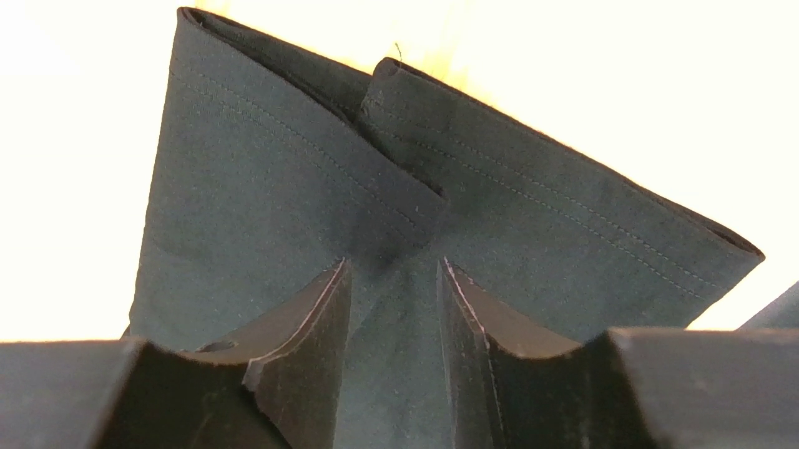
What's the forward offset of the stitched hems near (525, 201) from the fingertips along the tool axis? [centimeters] approx. 2.7 centimeters
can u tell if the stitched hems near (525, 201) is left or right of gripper right
